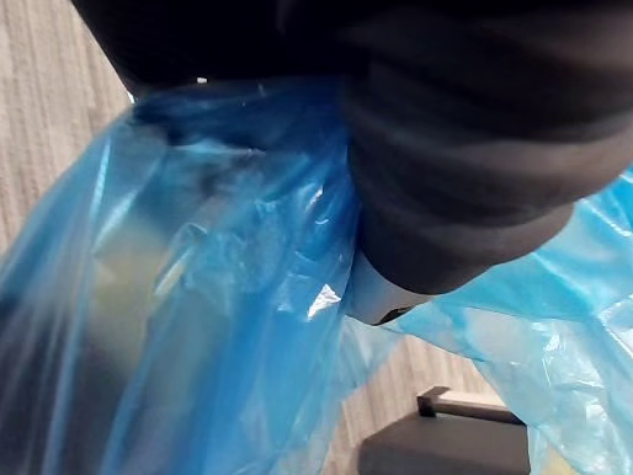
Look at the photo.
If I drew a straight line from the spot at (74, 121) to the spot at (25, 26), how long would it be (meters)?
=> approx 0.140 m
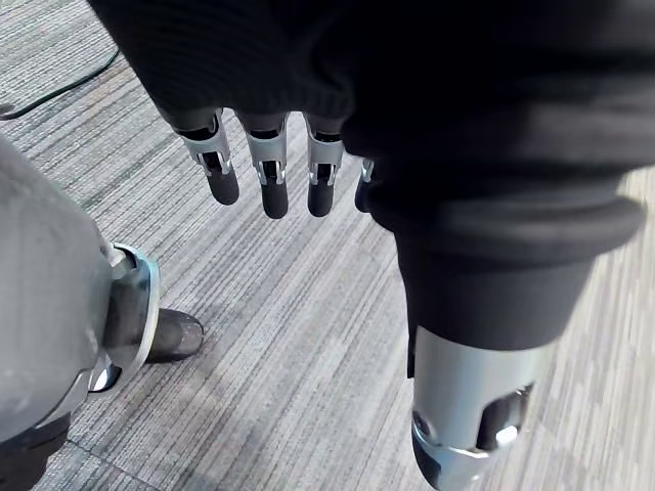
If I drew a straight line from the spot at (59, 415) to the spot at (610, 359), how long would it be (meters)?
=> approx 1.109 m
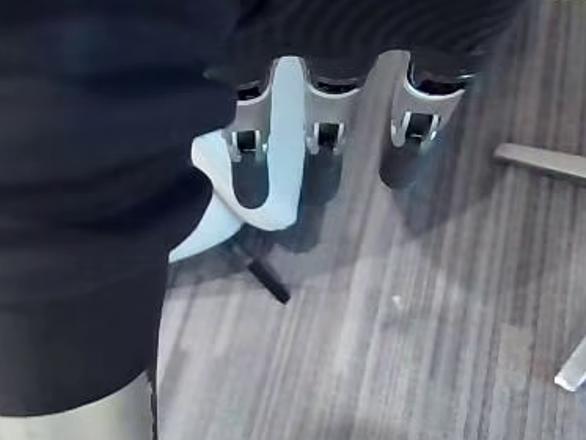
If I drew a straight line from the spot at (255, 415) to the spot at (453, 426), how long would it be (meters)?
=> approx 0.268 m
